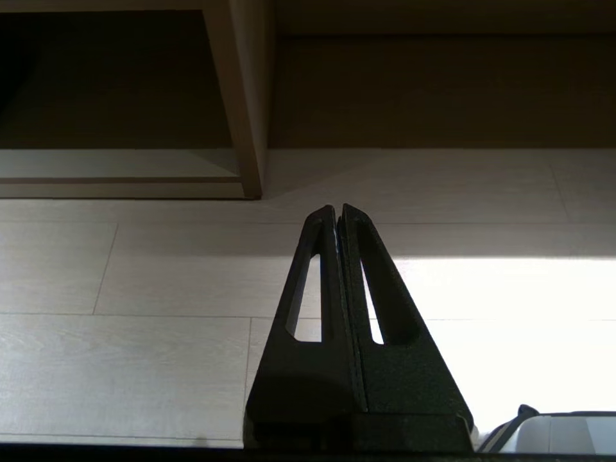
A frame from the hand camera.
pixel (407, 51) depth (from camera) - 1.070 m
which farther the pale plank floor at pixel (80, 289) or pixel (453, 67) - Pixel (453, 67)
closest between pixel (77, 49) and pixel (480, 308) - Pixel (480, 308)
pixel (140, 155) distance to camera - 0.815 m
